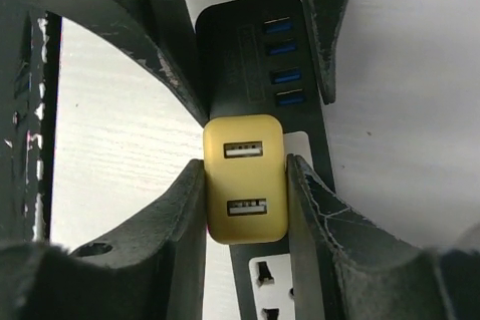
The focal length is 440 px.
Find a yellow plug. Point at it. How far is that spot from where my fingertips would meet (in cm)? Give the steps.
Where the fingertips would meet: pixel (248, 163), depth: about 15.0 cm
Yellow plug: pixel (241, 138), depth: about 13.7 cm
Ahead = object depth - fingertip depth = 13.7 - 15.0 = -1.3 cm
Right of the fingertips: about -0.2 cm
Down from the fingertips: about -0.9 cm
Distance = sqrt(ahead^2 + right^2 + down^2) = sqrt((-1.3)^2 + (-0.2)^2 + (-0.9)^2) = 1.6 cm
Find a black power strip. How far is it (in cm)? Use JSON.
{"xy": [259, 77], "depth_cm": 18.6}
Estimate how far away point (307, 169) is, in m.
0.127
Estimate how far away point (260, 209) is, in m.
0.135
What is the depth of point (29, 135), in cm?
25.0
